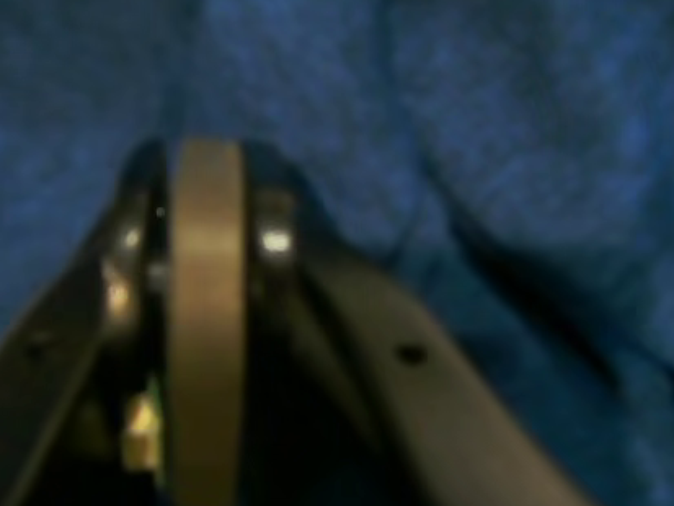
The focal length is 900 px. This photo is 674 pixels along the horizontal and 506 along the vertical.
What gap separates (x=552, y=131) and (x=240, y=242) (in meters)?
0.045

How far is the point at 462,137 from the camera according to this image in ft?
0.398

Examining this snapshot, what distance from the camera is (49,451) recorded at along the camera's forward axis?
7.0 centimetres

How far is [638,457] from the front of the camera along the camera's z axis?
0.122 meters

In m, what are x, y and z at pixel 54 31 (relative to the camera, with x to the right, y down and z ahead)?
(-0.044, -0.034, 0.134)

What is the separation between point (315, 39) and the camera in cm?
11.9

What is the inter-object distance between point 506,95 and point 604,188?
0.017 m

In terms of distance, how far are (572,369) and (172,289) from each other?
0.059m

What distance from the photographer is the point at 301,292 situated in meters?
0.095

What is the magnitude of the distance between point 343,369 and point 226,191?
0.026 m

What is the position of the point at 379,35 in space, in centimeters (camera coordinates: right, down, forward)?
(0.5, -2.9, 12.2)

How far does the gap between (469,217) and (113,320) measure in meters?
0.052

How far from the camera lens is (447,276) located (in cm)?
12.3

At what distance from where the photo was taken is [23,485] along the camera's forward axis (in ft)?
0.213

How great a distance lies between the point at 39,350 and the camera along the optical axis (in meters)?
0.082

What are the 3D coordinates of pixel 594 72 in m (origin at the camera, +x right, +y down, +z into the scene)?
(0.031, -0.022, 0.114)

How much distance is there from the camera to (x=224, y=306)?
9.3cm

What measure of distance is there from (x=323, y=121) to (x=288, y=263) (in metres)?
0.029
